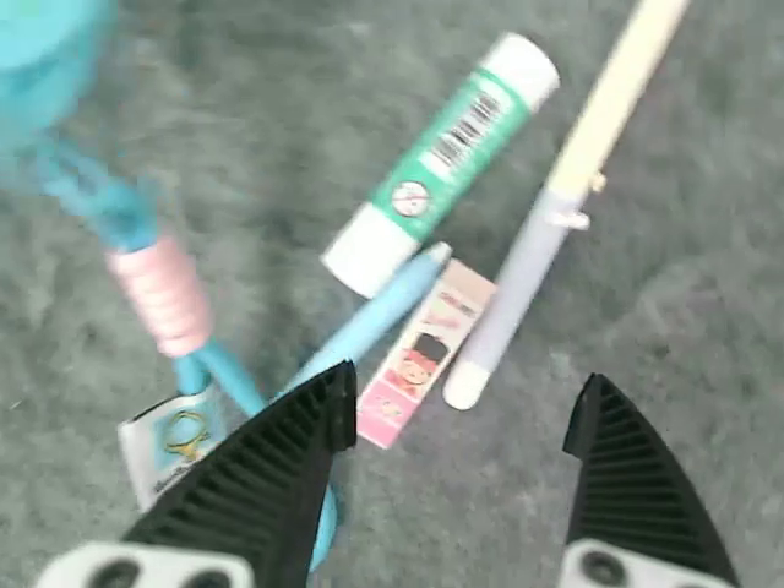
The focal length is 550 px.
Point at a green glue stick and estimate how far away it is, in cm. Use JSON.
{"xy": [516, 79], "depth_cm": 15.5}
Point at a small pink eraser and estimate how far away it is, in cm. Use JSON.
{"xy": [447, 315], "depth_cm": 16.4}
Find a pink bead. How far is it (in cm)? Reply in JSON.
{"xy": [156, 276], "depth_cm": 13.0}
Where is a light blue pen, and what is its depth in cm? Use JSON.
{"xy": [412, 282], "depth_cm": 16.5}
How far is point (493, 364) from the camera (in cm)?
17.2
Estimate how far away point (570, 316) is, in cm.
17.7
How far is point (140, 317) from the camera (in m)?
0.18
